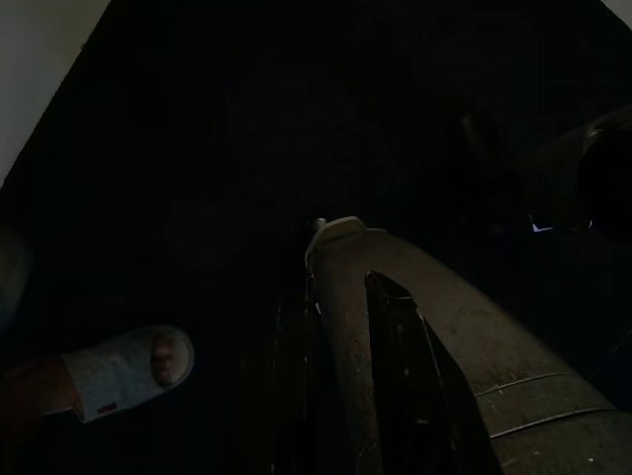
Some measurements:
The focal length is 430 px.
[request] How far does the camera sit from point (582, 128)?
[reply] Roughly 32.8 centimetres.
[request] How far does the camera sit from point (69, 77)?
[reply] Roughly 51.1 centimetres.
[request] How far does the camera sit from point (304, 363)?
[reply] Roughly 7.8 centimetres.
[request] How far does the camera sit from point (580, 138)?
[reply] Roughly 32.3 centimetres.
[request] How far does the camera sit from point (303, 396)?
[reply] Roughly 7.3 centimetres.
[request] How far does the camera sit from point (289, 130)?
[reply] Roughly 58.3 centimetres.
